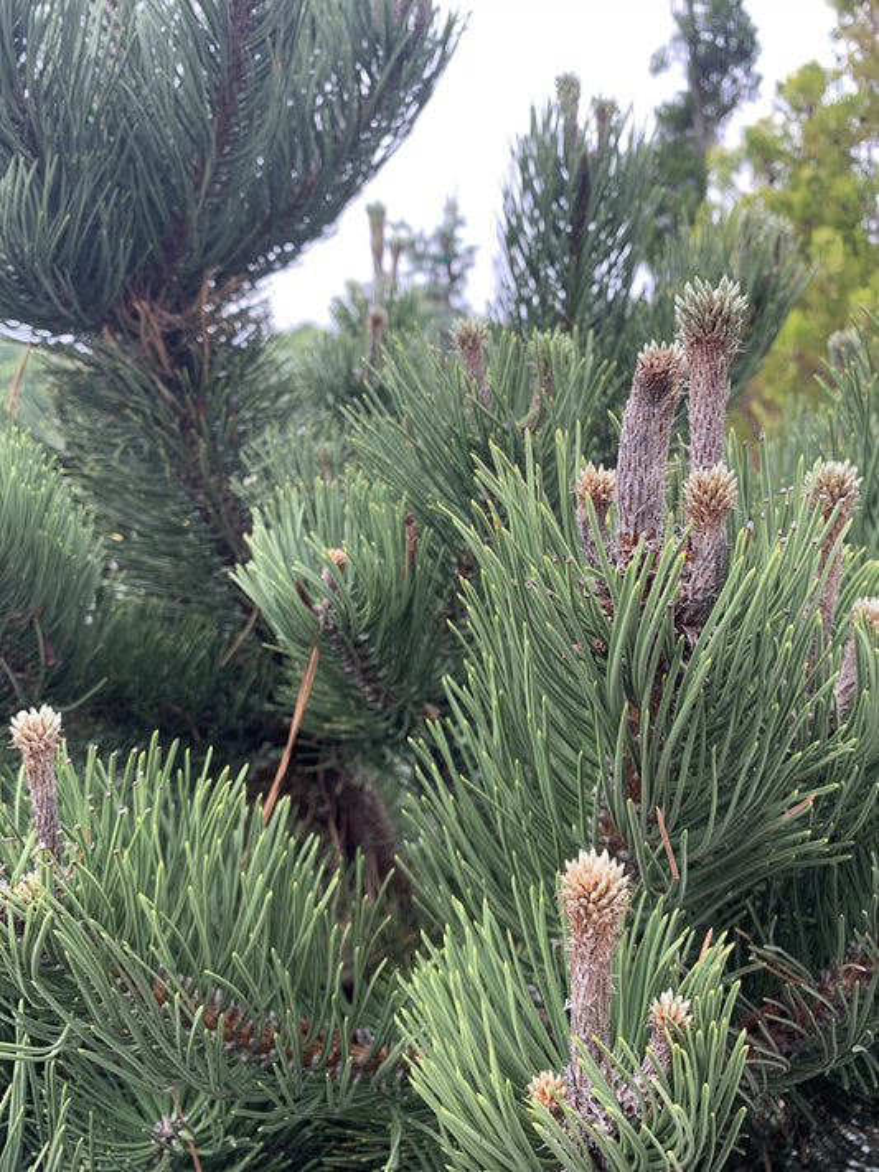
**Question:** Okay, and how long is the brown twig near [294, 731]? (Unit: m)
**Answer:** 0.079

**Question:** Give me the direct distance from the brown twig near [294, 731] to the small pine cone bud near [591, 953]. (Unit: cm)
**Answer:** 21.1

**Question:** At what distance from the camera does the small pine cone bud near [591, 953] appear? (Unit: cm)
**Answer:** 44.1

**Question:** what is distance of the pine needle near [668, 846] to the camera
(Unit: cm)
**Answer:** 50.1

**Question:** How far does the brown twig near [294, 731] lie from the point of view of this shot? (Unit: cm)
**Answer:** 61.9

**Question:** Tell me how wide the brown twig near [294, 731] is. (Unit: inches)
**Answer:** 0.1

